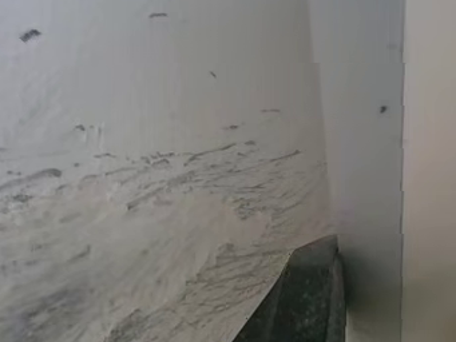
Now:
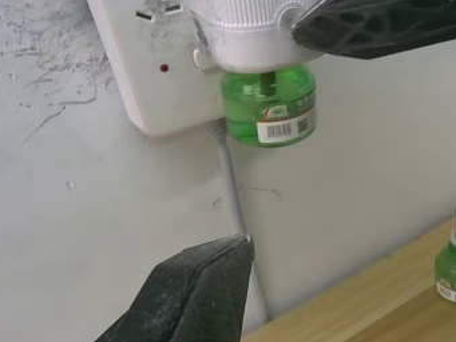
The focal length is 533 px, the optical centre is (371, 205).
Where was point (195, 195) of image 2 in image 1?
out of view
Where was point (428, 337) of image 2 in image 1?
out of view
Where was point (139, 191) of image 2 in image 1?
out of view
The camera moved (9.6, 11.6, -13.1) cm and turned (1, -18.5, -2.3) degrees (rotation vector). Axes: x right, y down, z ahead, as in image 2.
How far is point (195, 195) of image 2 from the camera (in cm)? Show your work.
In image 1: out of view, so can't triangulate
Estimated depth ≈ 32.7 cm
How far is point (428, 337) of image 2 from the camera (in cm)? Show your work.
In image 1: out of view, so can't triangulate
Estimated depth ≈ 36.1 cm
